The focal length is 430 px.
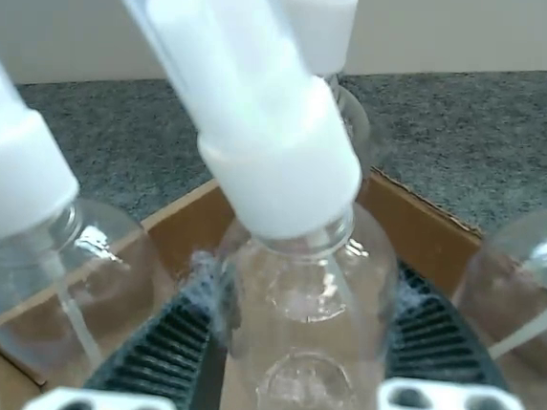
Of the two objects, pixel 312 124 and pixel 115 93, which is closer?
pixel 312 124

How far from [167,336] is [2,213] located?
0.042 m

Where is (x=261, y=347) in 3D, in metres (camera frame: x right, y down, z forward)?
(-0.003, 0.032, 0.097)

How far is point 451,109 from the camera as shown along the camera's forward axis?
278 millimetres

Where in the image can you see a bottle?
[292, 257]

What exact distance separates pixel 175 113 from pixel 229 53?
0.257m

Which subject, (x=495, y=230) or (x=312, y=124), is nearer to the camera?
(x=312, y=124)

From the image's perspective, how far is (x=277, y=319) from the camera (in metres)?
0.092

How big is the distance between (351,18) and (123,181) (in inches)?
7.56

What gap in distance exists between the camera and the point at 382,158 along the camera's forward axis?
10.02 inches

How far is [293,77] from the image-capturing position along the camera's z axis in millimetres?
71

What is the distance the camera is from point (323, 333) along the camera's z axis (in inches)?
3.62

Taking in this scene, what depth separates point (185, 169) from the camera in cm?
26.7

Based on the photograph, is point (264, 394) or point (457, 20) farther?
point (457, 20)

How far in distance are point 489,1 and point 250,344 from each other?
0.892ft

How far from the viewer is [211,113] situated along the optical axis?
7.2 cm

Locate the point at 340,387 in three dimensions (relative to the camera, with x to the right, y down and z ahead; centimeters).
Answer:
(1.5, 4.1, 9.6)

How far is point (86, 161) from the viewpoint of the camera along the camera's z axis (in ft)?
0.930
